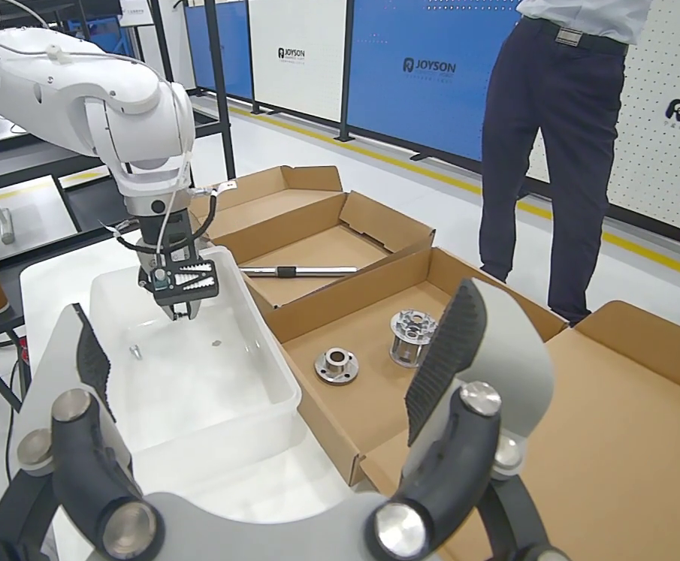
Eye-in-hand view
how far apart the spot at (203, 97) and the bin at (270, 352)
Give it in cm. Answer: 424 cm.
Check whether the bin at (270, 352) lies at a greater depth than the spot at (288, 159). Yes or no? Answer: No.
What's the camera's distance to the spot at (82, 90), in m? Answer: 0.29 m.
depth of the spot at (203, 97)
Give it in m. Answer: 3.76 m.
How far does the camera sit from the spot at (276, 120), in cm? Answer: 346 cm.
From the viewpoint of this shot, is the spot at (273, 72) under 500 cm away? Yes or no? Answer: Yes.
